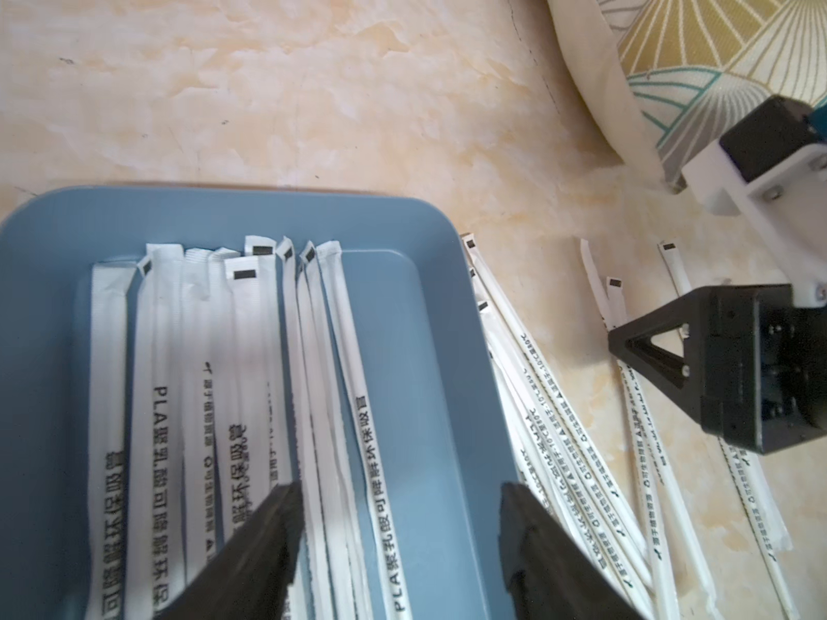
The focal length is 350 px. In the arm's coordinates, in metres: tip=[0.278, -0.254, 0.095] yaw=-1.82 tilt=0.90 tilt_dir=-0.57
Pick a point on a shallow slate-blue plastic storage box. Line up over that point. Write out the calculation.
Shallow slate-blue plastic storage box: at (432, 388)
Where the gripper would land: (339, 482)
Error right in the picture ~ 0.052 m
Error up in the picture ~ 0.043 m
Picture right, in the arm's axes = (cos(yaw), sin(yaw)) = (cos(-1.82), sin(-1.82)) = (-0.247, -0.969)
Picture up, in the arm's axes = (-sin(yaw), cos(yaw)) = (0.969, -0.247)
Move = error right * picture right + error up * picture up = 0.052 * (-0.247, -0.969) + 0.043 * (0.969, -0.247) = (0.029, -0.061) m
Target = tip + move = (0.278, -0.254) + (0.029, -0.061) = (0.307, -0.315) m
Length of the move = sqrt(0.029**2 + (-0.061)**2) = 0.068 m
Lined up to begin with (within 0.02 m)? 0.068 >= 0.02, so no
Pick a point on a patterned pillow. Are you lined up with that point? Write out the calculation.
Patterned pillow: at (708, 55)
Where the gripper would land: (339, 482)
Error right in the picture ~ 0.179 m
Error up in the picture ~ 0.211 m
Picture right, in the arm's axes = (cos(yaw), sin(yaw)) = (cos(-1.82), sin(-1.82)) = (-0.247, -0.969)
Picture up, in the arm's axes = (-sin(yaw), cos(yaw)) = (0.969, -0.247)
Move = error right * picture right + error up * picture up = 0.179 * (-0.247, -0.969) + 0.211 * (0.969, -0.247) = (0.160, -0.226) m
Target = tip + move = (0.278, -0.254) + (0.160, -0.226) = (0.438, -0.480) m
Length of the move = sqrt(0.160**2 + (-0.226)**2) = 0.277 m
Lined up (within 0.02 m)? 0.277 >= 0.02, so no
